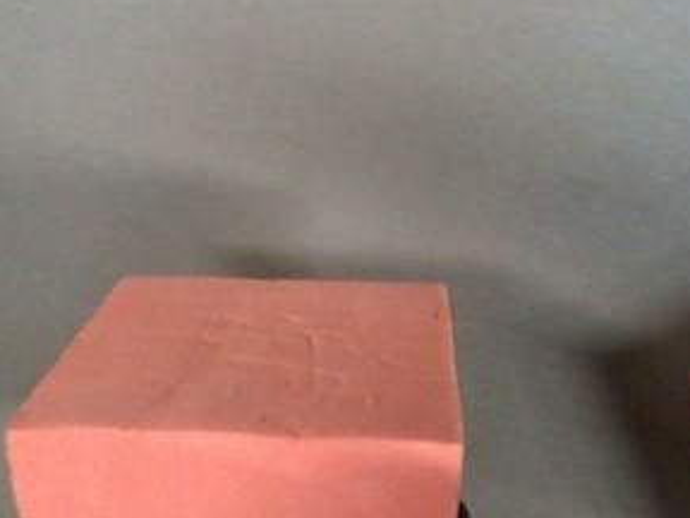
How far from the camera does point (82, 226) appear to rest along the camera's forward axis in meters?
0.226

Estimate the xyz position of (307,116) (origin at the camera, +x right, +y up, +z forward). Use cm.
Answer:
(-0.9, 3.4, 22.0)

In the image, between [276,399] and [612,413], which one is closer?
[276,399]

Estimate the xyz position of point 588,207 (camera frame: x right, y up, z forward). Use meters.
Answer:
(0.060, 0.013, 0.230)

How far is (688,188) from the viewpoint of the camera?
230mm

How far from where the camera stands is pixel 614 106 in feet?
0.730

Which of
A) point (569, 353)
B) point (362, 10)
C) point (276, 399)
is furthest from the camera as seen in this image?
point (569, 353)

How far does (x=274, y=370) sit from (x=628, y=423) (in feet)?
0.453

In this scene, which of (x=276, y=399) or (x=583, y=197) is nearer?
(x=276, y=399)

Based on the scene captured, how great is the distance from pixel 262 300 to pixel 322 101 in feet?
0.225

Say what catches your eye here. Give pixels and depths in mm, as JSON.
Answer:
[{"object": "orange block", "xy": [240, 514], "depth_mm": 129}]

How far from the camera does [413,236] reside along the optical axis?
23.0 cm

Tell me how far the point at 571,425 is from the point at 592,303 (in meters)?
0.034

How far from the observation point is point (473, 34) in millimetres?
216

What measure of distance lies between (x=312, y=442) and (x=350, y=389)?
0.048ft

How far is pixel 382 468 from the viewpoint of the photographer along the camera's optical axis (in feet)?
0.412

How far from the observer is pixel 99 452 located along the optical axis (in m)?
0.127

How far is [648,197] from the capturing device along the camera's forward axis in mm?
230
